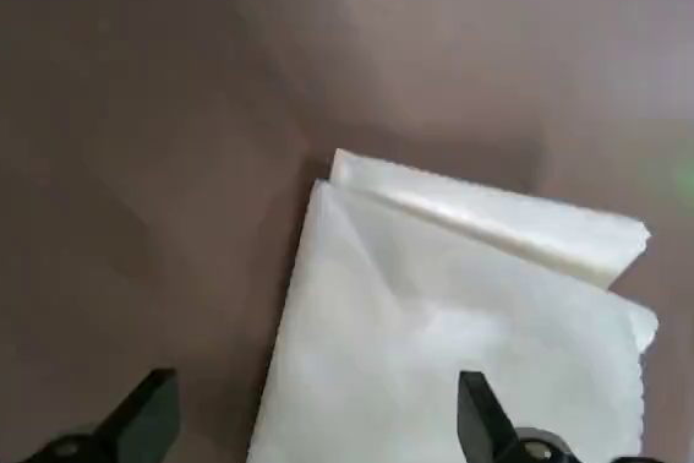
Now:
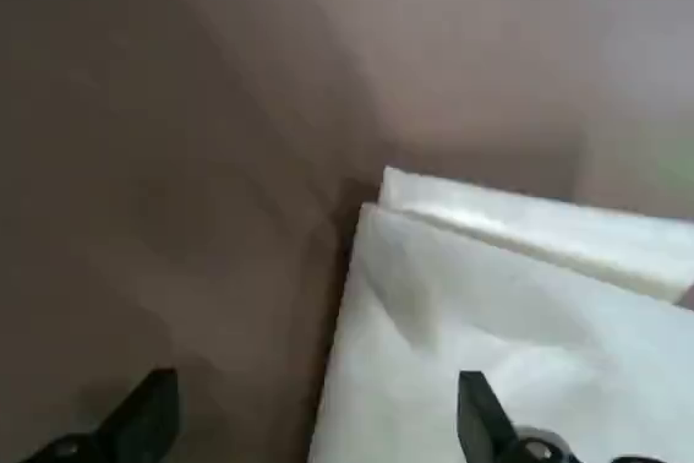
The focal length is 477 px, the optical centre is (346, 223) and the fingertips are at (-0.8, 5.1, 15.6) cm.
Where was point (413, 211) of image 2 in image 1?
[362, 190]
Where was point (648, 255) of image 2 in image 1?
[576, 240]
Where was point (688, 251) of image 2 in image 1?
[617, 240]
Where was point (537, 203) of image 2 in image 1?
[478, 190]
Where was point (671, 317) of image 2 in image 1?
[592, 297]
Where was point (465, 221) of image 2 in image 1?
[410, 201]
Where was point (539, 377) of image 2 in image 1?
[460, 339]
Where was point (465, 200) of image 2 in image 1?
[411, 182]
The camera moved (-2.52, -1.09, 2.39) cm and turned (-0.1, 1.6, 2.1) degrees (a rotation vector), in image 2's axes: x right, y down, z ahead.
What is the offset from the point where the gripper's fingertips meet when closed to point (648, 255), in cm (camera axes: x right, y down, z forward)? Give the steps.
Match in image 1: (576, 240)
Lens distortion: small
With the camera's turn undone = (576, 240) rotated by (0.1, -1.6, -2.1) degrees = (560, 231)
Shift in x = 560 - 648 = -88 px
Pixels from centre = 560 - 346 = 214 px
Depth = (focal length · move right - pixels from centre · move ahead) / shift = (477 · (-2.52) - 214 · 2.39) / (-88) = (-1202.04 - 511.46) / (-88) = -1713.5 / (-88) = 19.5 cm
Right of the camera = (x - centre x) · depth / focal length = (648 - 346) · 19.5 / 477 = 12.3 cm
Down from the camera = (y - centre y) · depth / focal length = (255 - 223) · 19.5 / 477 = 1.3 cm
From the fingertips = (right, down, depth) - fingertips = (12.3, 1.3, 19.5) - (-0.8, 5.1, 15.6) = (13.1, -3.8, 3.9) cm
Between the fingers? no
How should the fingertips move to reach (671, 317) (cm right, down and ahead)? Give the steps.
Match in image 1: (592, 297)
Lens distortion: small
With the camera's turn undone = (592, 297) rotated by (0.1, -1.6, -2.1) degrees = (578, 286)
Shift in x = 578 - 671 = -93 px
Pixels from centre = 578 - 346 = 232 px
Depth = (focal length · move right - pixels from centre · move ahead) / shift = (477 · (-2.52) - 232 · 2.39) / (-93) = (-1202.04 - 554.48) / (-93) = -1756.52 / (-93) = 18.9 cm
Right of the camera ≈ 13.1 cm
Down from the camera ≈ 3.8 cm
From the fingertips = (right, down, depth) - fingertips = (13.1, 3.8, 18.9) - (-0.8, 5.1, 15.6) = (13.9, -1.3, 3.3) cm
Between the fingers? no
